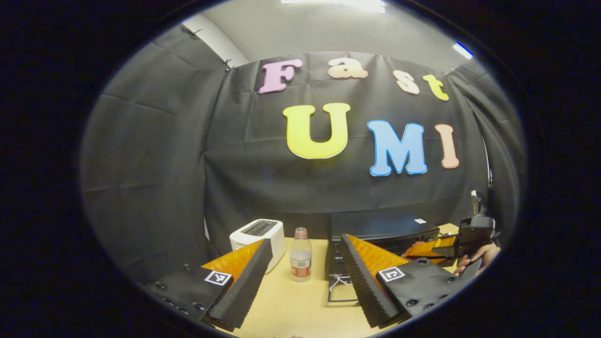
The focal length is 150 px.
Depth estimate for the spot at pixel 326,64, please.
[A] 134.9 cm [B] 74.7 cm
B

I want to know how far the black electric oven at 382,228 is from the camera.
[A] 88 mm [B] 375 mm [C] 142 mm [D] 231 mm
B

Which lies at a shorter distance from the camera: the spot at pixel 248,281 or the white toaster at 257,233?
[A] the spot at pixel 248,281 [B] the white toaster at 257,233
A

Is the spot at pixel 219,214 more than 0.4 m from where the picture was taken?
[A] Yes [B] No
A

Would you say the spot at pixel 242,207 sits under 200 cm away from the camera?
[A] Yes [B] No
A

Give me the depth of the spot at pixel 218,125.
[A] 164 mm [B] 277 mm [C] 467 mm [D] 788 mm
D

